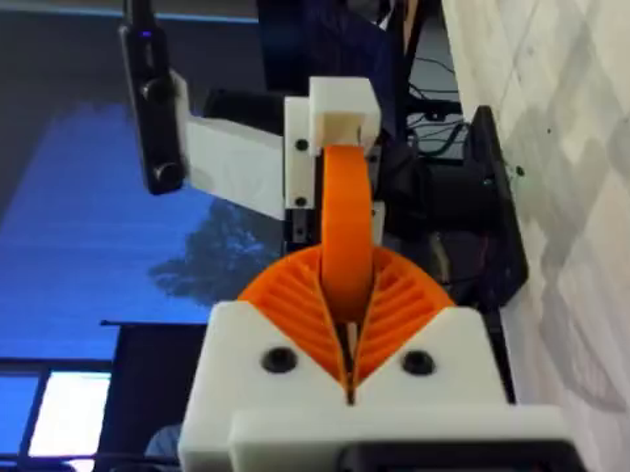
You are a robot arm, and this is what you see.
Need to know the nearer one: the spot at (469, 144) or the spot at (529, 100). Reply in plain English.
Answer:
For the spot at (469, 144) versus the spot at (529, 100), closer to the camera is the spot at (529, 100).
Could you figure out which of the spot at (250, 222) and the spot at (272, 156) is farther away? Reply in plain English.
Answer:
Of the spot at (250, 222) and the spot at (272, 156), the one sitting further away is the spot at (250, 222).
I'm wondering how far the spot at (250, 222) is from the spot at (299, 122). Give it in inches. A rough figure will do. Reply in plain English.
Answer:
The distance of the spot at (299, 122) from the spot at (250, 222) is about 106 inches.
